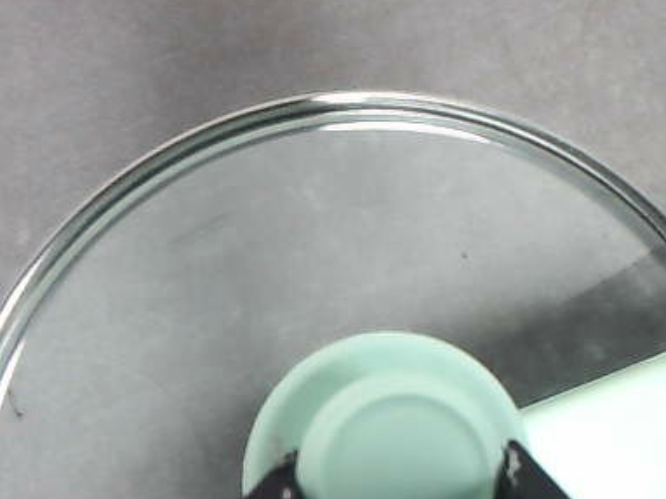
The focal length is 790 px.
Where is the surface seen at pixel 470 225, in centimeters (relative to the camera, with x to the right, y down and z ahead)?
(7.2, -1.3, 41.2)

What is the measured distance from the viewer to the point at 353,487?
10.5 centimetres

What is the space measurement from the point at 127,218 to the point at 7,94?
0.308m

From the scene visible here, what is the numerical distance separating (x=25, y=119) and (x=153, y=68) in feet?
0.230

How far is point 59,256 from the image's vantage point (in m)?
0.156

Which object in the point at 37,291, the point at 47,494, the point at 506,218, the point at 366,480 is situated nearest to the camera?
the point at 366,480

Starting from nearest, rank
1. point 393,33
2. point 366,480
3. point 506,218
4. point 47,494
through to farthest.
point 366,480 < point 47,494 < point 506,218 < point 393,33

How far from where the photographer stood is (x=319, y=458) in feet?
0.350

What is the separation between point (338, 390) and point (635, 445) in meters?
0.215

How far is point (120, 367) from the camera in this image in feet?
1.290

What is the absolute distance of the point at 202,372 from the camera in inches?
15.44

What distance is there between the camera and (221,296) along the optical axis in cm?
40.3

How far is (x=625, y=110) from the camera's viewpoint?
0.428m

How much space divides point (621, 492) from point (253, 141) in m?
0.209

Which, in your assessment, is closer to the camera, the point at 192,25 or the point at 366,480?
the point at 366,480

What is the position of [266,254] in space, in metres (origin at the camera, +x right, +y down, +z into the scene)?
(-0.034, 0.003, 0.408)

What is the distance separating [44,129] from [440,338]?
231 millimetres

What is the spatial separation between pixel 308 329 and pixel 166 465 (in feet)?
0.305

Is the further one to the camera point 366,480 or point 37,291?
point 37,291

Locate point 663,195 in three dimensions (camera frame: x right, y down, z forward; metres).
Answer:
(0.178, -0.029, 0.415)

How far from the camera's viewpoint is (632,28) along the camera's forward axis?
442 mm

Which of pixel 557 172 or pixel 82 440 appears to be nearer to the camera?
pixel 557 172

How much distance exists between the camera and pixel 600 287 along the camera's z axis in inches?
15.80
